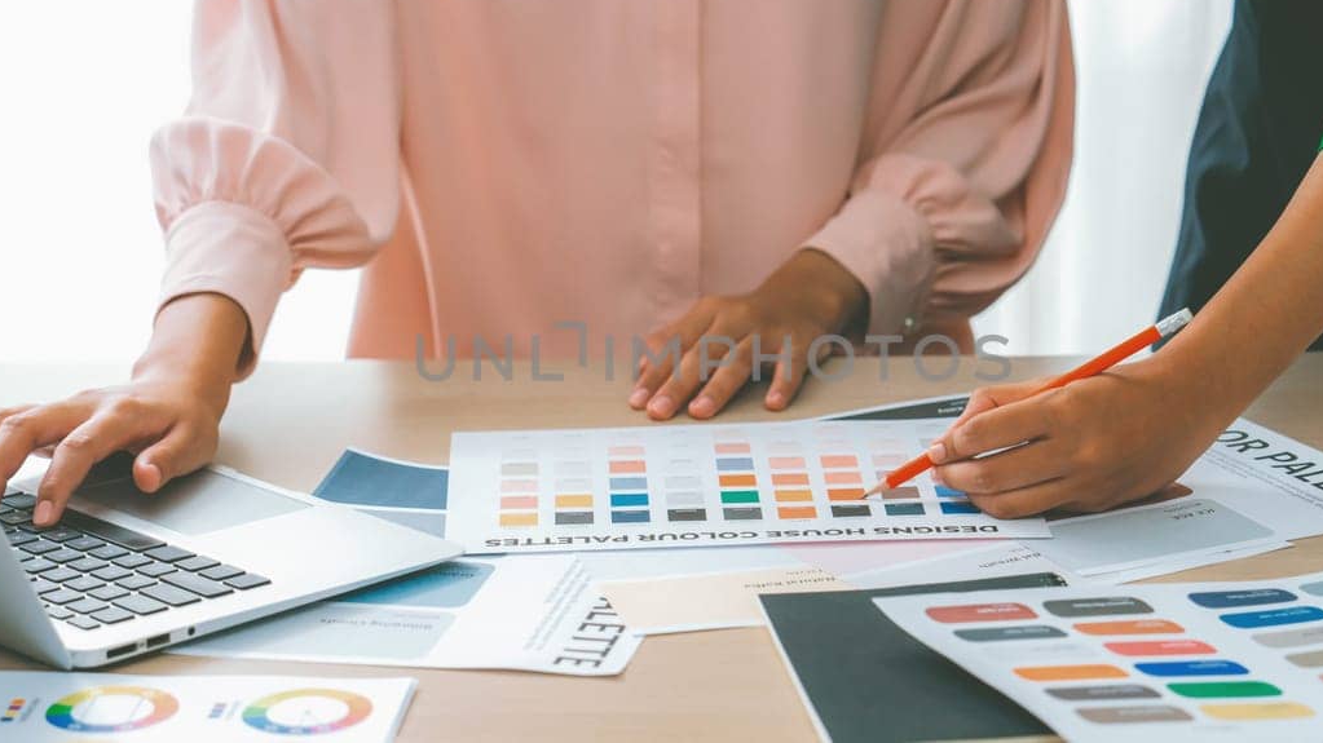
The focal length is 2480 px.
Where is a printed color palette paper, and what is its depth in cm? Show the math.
Location: (701, 489)
Opposite edges: (453, 489), (1040, 522)
Size in pixels = sqrt((1040 - 453)^2 + (522 - 489)^2) = 588 px
Physical size ≈ 29.2 cm
Depth = focal length * physical size / size in pixels = 2480 * 29.2 / 588 = 123.2 cm
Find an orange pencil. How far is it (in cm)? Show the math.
Location: (1057, 384)
Opposite edges: (863, 495), (1190, 313)
Size in pixels = sqrt((1190 - 863)^2 + (495 - 313)^2) = 374 px
Physical size ≈ 18.3 cm
Depth = focal length * physical size / size in pixels = 2480 * 18.3 / 374 = 121.3 cm
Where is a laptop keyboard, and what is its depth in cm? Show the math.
Location: (111, 567)
Opposite edges: (5, 536), (269, 584)
Size in pixels = sqrt((269 - 5)^2 + (584 - 536)^2) = 268 px
Physical size ≈ 11.7 cm
Depth = focal length * physical size / size in pixels = 2480 * 11.7 / 268 = 108.3 cm
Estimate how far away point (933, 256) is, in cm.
155.2
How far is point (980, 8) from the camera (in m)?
1.584
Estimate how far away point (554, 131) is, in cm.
158.3
